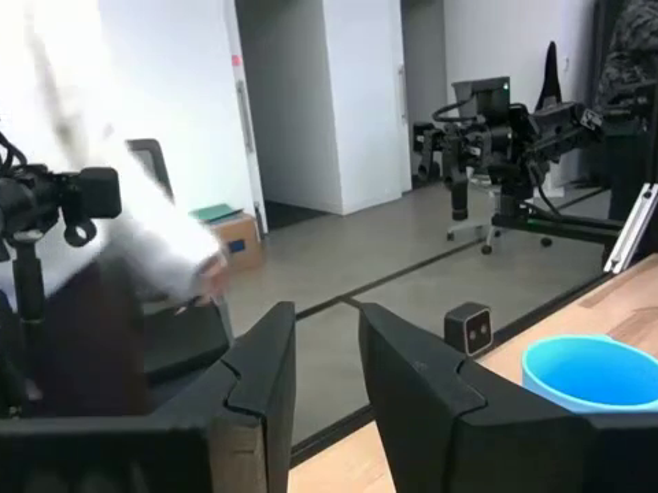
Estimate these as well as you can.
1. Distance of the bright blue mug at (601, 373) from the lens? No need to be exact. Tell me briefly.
The distance between the lens and the bright blue mug at (601, 373) is 0.34 m.
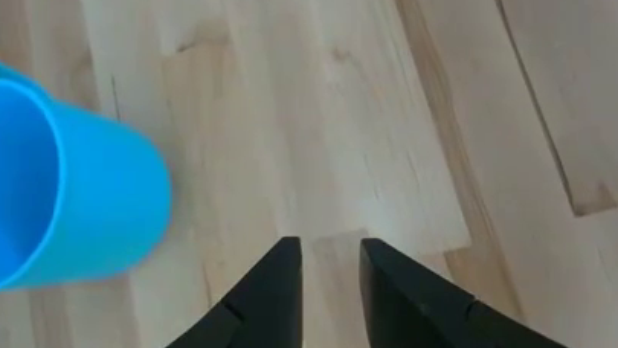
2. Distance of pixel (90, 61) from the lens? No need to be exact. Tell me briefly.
The distance between the lens and pixel (90, 61) is 0.30 m.
